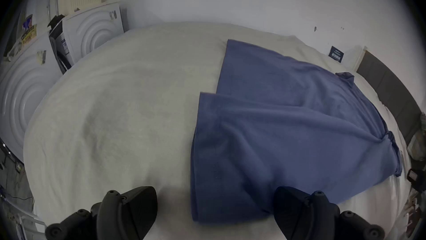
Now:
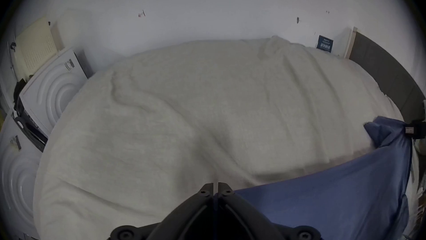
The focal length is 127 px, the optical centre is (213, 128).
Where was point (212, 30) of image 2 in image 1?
[245, 19]
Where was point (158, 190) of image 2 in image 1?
[215, 56]
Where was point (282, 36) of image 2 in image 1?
[300, 38]
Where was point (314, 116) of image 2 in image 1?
[313, 66]
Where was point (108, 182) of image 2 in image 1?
[168, 53]
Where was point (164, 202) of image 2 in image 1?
[219, 60]
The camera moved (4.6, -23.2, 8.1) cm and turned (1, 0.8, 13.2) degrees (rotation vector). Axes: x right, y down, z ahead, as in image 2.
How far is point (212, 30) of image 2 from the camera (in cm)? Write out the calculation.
Same point in image 1: (245, 19)
Lens distortion: too large to triangulate
Estimated depth ≈ 61.6 cm
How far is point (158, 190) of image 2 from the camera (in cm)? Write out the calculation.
Same point in image 1: (215, 56)
Lens distortion: too large to triangulate
Estimated depth ≈ 15.8 cm
